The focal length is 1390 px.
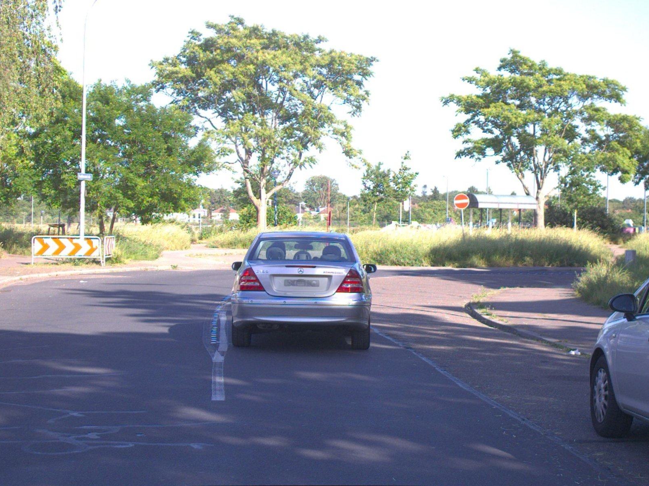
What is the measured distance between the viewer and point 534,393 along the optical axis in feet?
42.5

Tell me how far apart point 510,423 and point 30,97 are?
33374 mm

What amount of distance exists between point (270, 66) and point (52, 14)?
24.0 metres

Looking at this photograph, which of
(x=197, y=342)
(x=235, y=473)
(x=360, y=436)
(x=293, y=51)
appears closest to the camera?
(x=235, y=473)

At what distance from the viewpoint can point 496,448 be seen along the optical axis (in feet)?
31.7

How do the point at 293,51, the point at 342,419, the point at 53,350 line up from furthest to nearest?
the point at 293,51 → the point at 53,350 → the point at 342,419

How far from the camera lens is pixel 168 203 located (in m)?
51.3

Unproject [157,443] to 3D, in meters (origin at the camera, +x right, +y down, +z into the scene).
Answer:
(-1.16, 1.38, 9.59)

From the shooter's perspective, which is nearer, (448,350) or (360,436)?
(360,436)

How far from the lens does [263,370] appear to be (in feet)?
47.5

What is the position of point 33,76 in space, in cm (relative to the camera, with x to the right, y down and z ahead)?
(-1016, -580, 4841)

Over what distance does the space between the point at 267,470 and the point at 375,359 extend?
7.40 meters

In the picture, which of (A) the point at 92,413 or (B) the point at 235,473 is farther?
(A) the point at 92,413

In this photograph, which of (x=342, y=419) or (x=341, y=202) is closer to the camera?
(x=342, y=419)

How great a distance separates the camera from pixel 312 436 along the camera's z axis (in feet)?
32.6

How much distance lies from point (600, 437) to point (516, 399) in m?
2.28

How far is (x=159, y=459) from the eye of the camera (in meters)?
8.92

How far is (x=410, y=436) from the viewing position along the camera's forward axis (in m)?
10.0

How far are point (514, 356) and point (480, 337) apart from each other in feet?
9.00

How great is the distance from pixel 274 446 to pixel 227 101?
70.8 metres

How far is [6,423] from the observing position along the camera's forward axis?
1048cm

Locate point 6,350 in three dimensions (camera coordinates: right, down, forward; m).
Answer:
(-3.78, 1.28, 16.45)

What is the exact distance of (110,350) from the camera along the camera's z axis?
53.8 feet
